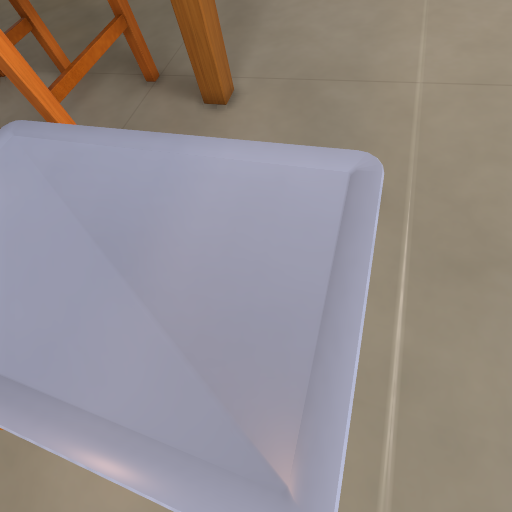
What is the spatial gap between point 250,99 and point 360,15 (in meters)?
0.520

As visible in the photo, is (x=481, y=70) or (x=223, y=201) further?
(x=481, y=70)

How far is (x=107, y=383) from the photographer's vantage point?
0.628ft

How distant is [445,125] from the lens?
2.228ft

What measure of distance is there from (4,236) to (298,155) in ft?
0.931

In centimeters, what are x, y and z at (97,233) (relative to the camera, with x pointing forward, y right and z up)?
(25.4, -14.0, 2.0)

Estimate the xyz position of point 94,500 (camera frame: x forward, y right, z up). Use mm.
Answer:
(433, -243, -368)

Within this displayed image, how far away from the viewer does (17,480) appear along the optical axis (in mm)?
461

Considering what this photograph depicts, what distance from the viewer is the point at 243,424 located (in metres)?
0.168

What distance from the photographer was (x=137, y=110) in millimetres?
893

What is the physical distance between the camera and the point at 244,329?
0.195 m

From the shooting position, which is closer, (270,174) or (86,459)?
(86,459)

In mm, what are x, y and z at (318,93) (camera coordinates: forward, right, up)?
(803, 174, 453)

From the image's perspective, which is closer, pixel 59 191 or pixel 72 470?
pixel 59 191

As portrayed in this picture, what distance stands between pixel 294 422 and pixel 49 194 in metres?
0.304

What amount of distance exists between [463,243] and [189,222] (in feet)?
1.741

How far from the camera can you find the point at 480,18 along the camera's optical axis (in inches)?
33.68

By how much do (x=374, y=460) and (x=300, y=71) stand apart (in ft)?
3.147

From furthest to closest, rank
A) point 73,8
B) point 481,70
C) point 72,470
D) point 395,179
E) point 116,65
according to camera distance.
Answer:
point 73,8 > point 116,65 > point 481,70 > point 395,179 > point 72,470

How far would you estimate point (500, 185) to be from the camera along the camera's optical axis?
0.582m

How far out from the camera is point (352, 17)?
3.159 feet

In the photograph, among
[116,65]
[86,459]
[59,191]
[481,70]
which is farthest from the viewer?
[116,65]

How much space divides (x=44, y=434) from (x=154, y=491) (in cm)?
8.2
